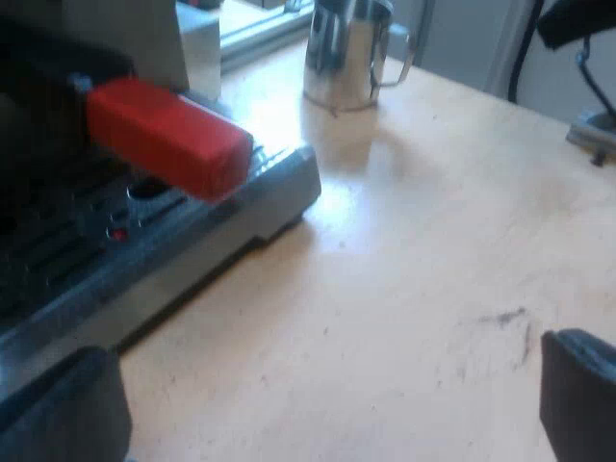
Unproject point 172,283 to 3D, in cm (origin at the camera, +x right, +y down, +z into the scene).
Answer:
(-8.0, 2.1, 32.9)

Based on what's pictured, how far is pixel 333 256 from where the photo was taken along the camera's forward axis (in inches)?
16.29

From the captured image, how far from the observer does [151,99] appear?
0.555 ft

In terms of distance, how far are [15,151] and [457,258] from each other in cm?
30.3

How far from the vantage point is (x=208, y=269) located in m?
0.35

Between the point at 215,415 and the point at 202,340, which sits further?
the point at 202,340

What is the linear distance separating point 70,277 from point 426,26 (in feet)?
1.94

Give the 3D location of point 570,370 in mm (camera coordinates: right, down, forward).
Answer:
(46, 23, 107)

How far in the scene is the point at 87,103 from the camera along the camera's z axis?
0.17m

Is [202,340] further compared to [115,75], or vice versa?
[202,340]

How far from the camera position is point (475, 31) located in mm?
694

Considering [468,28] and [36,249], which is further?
[468,28]

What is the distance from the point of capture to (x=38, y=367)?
267 mm

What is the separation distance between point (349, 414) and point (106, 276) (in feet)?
0.48

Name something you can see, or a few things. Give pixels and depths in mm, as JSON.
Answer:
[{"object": "shiny steel mug", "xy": [346, 53], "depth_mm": 539}]

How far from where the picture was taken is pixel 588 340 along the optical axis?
10.8 cm

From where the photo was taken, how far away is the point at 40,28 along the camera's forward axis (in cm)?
18.9

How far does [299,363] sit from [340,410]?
1.47 inches
